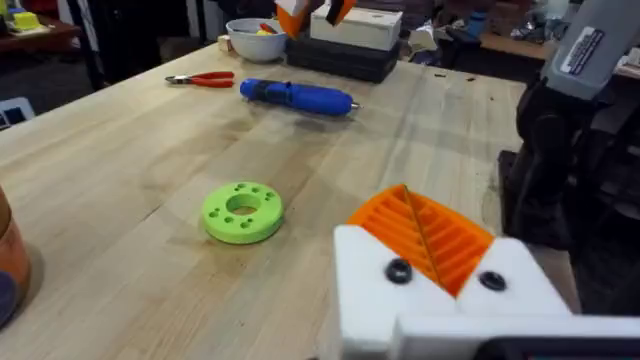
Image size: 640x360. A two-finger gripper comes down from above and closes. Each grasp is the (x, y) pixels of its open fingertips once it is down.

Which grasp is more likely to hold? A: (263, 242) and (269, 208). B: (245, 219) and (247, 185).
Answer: B

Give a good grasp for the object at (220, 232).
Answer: [[231, 257], [245, 213]]

